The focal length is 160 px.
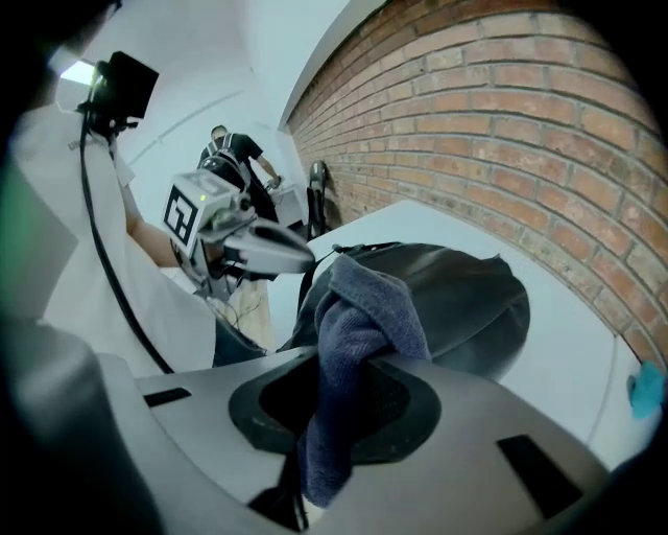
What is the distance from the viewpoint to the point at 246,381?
0.054 m

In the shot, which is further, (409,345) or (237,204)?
(237,204)

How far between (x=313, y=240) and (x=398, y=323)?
0.472 meters

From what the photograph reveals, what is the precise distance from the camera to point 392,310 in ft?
0.332

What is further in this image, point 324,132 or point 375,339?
point 324,132

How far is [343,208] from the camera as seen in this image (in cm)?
130.1

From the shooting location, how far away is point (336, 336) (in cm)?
9.2

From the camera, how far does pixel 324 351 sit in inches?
3.59

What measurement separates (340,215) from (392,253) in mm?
1287

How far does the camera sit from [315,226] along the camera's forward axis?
169.3cm

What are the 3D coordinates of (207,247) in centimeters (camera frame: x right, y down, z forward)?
(-14.0, -2.4, 14.1)

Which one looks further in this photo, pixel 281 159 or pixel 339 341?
pixel 281 159

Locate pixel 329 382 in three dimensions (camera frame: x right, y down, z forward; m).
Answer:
(-0.004, 0.068, 0.082)

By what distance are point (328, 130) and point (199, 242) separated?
45.44 inches

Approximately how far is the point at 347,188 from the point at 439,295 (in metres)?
1.100

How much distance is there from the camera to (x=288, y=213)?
7.709 feet

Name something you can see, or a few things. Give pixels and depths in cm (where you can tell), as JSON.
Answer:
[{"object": "backpack", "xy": [459, 297], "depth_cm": 13.3}, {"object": "person", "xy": [239, 155]}, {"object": "dark blue cloth", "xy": [355, 335], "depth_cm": 9.1}]

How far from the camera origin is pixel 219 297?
0.195 metres
